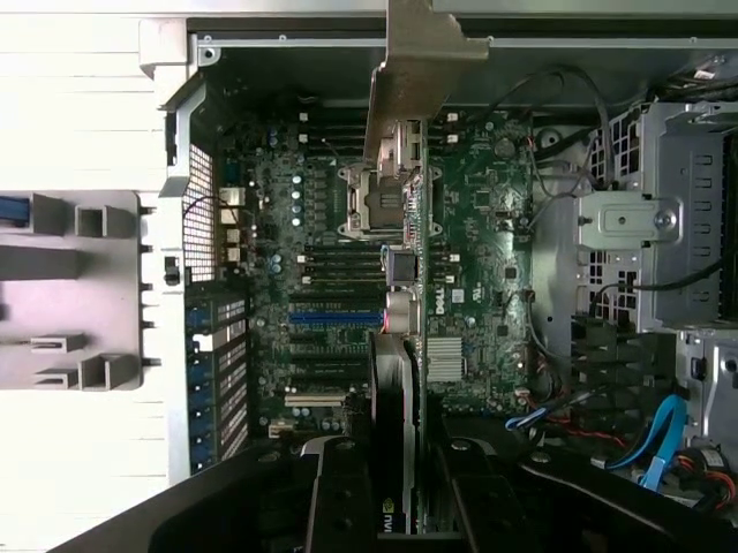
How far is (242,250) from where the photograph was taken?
44.7 cm

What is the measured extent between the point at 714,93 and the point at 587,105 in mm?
103

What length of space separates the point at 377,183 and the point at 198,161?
170 mm

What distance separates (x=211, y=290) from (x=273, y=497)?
0.30m

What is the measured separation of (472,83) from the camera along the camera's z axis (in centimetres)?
39.1

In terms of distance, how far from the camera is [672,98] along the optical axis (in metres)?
0.38

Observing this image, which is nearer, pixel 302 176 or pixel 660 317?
pixel 660 317

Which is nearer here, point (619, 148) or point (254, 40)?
point (254, 40)

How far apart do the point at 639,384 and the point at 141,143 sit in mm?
526

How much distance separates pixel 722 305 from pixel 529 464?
1.271 feet

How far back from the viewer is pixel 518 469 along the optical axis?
10.1 centimetres

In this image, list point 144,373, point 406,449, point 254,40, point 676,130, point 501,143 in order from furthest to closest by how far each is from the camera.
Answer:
point 144,373
point 501,143
point 676,130
point 254,40
point 406,449

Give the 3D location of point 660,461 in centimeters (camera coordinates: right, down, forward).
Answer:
(19.6, 12.0, 30.0)

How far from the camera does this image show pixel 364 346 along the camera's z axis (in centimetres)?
45.7

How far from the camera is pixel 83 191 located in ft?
1.53

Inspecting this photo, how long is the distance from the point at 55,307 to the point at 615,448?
556 mm

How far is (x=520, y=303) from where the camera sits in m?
0.46

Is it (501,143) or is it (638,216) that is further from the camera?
(501,143)

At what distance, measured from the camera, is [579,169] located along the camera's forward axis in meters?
0.46

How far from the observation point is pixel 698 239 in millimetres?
378

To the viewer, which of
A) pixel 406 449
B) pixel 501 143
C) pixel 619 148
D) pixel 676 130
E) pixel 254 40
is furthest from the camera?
pixel 501 143

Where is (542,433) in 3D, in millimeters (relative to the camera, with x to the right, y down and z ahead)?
(158, 137, 408)

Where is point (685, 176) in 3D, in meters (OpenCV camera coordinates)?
(0.266, -0.088, 0.376)
